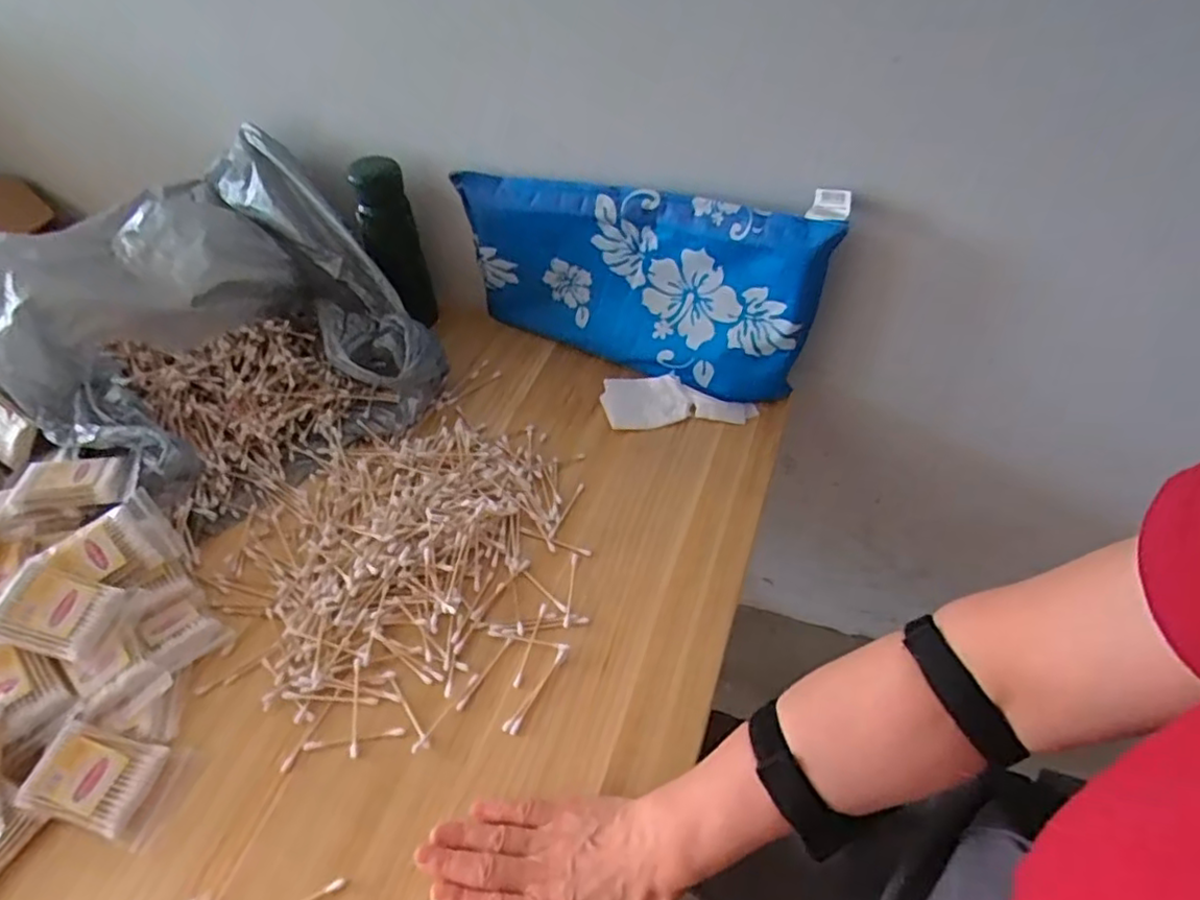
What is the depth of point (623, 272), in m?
0.63
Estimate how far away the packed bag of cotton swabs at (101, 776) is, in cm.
44.1
